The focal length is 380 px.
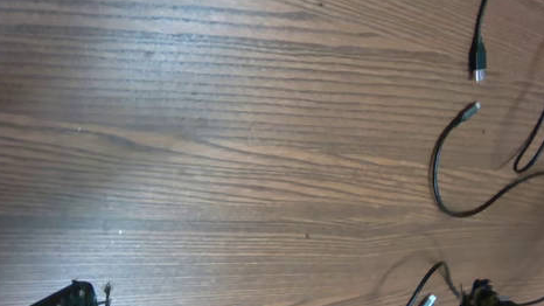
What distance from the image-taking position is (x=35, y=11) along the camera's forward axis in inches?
10.20

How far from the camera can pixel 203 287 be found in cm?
35.2

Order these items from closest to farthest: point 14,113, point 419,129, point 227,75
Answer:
point 14,113 → point 227,75 → point 419,129

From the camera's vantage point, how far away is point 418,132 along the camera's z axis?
0.413 meters

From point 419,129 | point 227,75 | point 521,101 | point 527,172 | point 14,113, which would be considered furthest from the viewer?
point 527,172

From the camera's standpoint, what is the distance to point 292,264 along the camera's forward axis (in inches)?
15.17

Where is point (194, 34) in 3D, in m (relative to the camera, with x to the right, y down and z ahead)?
(-0.060, -0.092, 0.301)

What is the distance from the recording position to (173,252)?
0.332 metres

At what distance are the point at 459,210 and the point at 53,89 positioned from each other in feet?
1.490

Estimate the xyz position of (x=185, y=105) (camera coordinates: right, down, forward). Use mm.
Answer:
(-70, -38, 310)

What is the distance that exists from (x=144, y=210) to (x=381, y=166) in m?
0.242

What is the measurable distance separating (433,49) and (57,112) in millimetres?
354

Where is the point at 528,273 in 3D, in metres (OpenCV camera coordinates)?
(0.402, 0.190, 0.568)

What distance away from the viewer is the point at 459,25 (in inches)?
15.87

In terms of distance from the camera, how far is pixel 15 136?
0.882 feet

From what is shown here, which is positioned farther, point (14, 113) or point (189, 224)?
point (189, 224)

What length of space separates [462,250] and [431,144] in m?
0.171

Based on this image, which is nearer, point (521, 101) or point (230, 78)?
point (230, 78)

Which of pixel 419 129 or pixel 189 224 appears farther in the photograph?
pixel 419 129

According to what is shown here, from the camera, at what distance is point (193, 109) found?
1.027ft

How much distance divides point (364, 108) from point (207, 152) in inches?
6.43

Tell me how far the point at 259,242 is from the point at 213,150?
104mm

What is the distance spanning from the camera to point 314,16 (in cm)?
33.7
